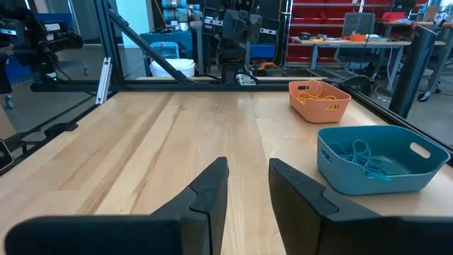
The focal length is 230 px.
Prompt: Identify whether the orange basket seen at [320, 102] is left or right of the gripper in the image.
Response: Right

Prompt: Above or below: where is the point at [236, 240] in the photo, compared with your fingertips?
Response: Below

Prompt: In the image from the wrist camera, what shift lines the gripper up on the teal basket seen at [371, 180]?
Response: Right 17.2 centimetres; down 10.8 centimetres

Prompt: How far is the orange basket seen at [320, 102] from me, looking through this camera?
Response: Roughly 49.0 centimetres

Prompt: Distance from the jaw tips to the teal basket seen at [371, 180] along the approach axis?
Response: Roughly 15.3 centimetres

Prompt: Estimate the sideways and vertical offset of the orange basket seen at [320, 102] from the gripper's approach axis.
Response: Right 18.5 centimetres; down 6.3 centimetres

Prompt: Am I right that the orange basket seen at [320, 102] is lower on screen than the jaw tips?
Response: No

